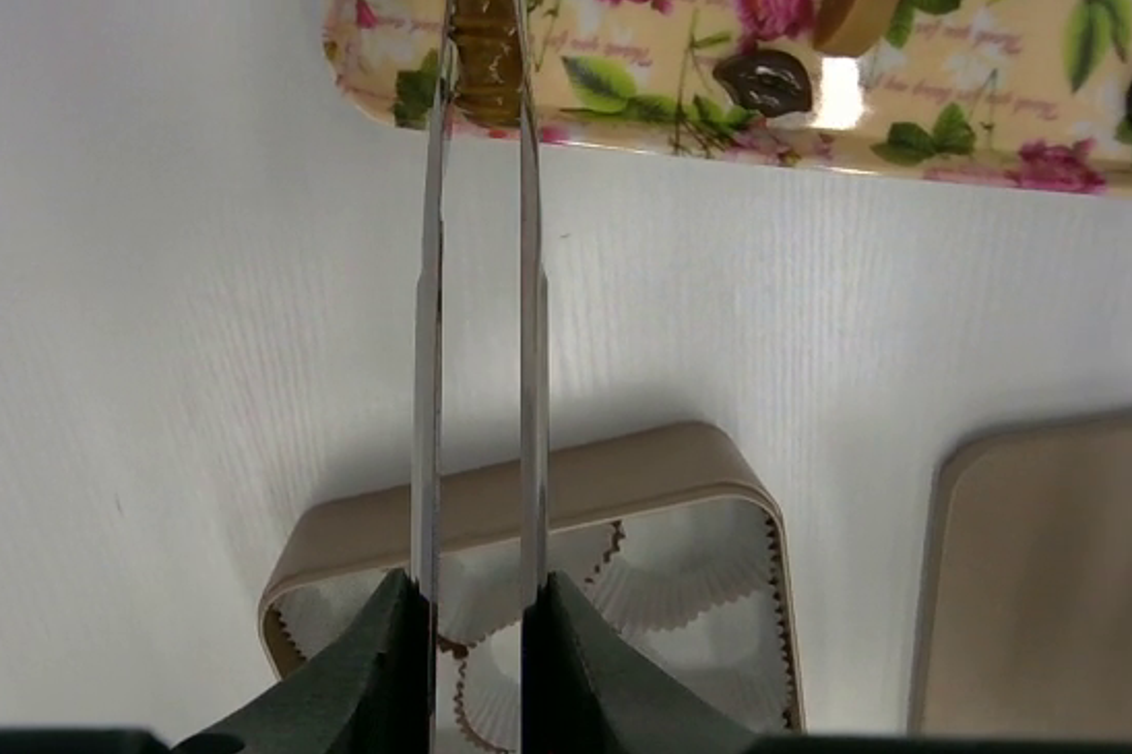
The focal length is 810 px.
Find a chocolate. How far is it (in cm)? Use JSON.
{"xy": [767, 81], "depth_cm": 25.1}
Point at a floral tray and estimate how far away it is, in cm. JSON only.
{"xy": [992, 87], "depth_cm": 25.7}
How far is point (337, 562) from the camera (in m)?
0.27
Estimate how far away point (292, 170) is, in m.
0.27
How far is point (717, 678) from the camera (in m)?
0.34
